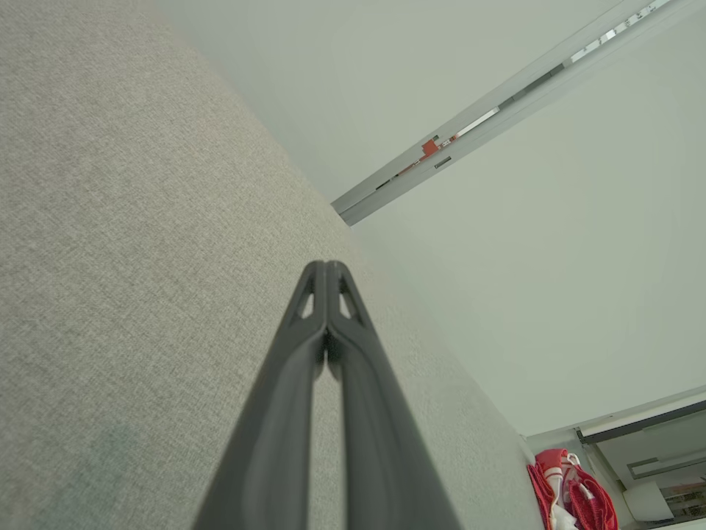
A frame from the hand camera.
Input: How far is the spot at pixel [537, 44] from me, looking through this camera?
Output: 61.1cm
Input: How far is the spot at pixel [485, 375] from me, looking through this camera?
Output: 105.7cm
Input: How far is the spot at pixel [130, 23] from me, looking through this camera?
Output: 28.4cm
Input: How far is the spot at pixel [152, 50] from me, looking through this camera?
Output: 28.8cm
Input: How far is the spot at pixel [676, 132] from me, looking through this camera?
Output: 67.9cm
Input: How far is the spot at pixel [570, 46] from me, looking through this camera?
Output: 61.2cm
